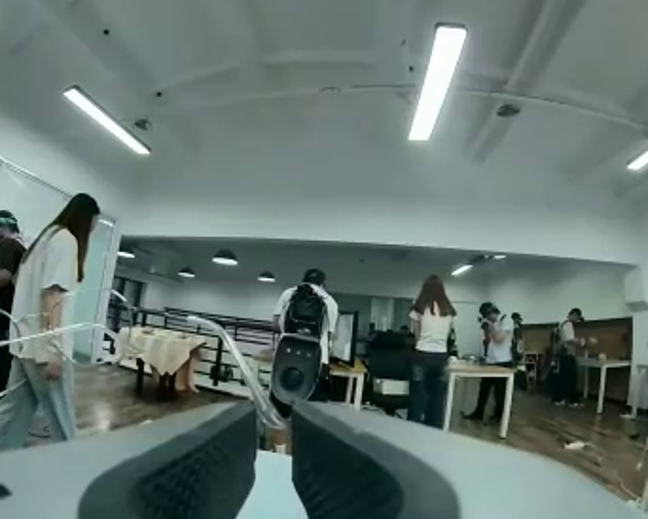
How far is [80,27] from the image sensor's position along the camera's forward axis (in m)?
1.823

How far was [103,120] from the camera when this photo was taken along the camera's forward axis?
2.233m

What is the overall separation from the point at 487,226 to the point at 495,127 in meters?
1.157

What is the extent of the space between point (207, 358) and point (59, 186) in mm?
3216

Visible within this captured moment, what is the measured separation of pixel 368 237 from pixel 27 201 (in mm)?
4428

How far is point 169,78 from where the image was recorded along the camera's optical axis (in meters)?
2.798

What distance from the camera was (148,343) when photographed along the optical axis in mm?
2483

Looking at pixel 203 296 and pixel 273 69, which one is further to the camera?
pixel 203 296

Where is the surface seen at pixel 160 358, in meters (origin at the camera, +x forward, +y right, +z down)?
(2.452, -1.602, 1.006)

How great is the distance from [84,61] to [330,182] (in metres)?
3.439

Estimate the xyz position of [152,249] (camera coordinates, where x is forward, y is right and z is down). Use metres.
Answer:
(4.853, -3.262, -0.214)

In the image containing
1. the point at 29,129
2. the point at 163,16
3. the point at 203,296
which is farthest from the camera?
the point at 203,296

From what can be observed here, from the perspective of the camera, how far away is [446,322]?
7.923ft

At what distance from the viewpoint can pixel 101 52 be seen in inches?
85.27

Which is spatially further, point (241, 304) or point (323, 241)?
point (241, 304)

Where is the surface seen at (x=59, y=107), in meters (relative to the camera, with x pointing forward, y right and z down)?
(2.610, -3.482, -2.162)

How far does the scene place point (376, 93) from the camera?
306.3 cm

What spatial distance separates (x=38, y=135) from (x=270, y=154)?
3.317 m

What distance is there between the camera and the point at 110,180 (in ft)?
12.305

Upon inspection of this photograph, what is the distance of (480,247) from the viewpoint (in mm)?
3379

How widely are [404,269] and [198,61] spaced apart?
4.666 metres

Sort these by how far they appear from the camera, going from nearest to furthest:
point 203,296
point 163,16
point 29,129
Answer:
point 163,16
point 29,129
point 203,296
